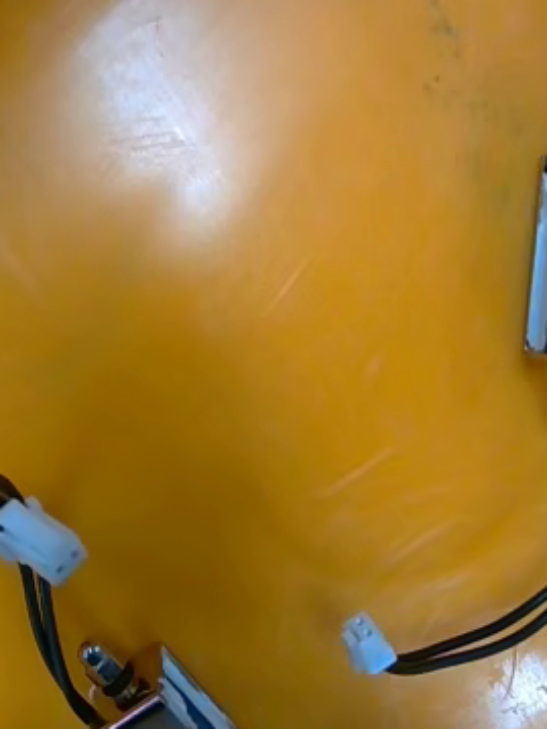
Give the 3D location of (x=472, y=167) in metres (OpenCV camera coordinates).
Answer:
(0.029, -0.029, 0.123)

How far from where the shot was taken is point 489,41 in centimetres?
12.1

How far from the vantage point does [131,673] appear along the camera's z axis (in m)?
0.118

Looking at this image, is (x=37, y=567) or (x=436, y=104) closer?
(x=37, y=567)

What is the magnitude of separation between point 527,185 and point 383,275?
0.083ft

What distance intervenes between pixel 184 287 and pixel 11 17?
4.4cm

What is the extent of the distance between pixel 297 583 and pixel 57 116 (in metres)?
0.080

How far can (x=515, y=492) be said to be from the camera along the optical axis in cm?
13.2

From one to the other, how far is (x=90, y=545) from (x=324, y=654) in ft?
0.141

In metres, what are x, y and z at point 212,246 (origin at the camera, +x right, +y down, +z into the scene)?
(-0.009, -0.017, 0.119)

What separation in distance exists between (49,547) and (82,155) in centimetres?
6.2

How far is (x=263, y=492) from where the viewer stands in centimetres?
12.5

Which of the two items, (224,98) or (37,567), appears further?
(224,98)

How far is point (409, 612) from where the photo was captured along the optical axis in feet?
0.432

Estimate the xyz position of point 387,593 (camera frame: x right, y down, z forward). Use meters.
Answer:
(0.019, 0.038, 0.131)

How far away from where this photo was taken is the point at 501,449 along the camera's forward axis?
0.130 meters

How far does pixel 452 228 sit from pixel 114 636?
82 millimetres

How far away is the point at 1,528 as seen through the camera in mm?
74

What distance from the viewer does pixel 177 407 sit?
12.1 cm

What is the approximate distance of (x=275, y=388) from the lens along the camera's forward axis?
0.123 metres
